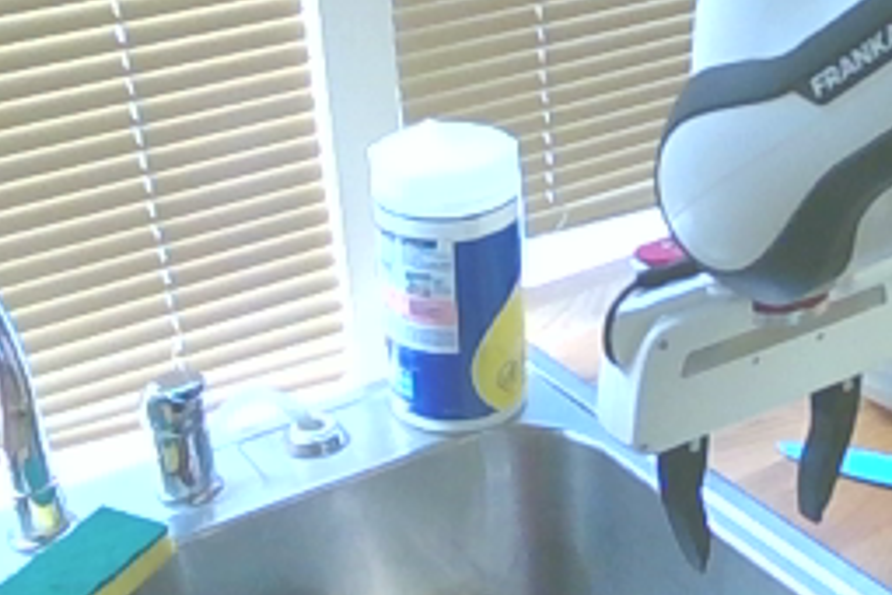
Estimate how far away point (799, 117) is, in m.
0.52
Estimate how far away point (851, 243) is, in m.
0.54
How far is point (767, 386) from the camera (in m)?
0.73
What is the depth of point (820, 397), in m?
0.78
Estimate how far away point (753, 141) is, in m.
0.53
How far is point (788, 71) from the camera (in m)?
0.52
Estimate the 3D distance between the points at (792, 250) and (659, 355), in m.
0.16
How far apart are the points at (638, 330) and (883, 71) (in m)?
0.23
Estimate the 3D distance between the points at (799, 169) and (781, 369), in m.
0.23
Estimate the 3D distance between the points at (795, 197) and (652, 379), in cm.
18.6
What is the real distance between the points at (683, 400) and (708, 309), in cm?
4.9
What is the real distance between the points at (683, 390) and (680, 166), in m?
0.18
